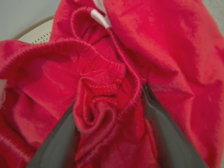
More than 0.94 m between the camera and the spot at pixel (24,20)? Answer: no
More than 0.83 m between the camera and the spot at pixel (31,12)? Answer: no
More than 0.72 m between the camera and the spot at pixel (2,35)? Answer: no
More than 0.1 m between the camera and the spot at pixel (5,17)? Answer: yes
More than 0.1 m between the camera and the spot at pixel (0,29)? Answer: yes
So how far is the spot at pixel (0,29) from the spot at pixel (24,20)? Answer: approx. 7.9 cm
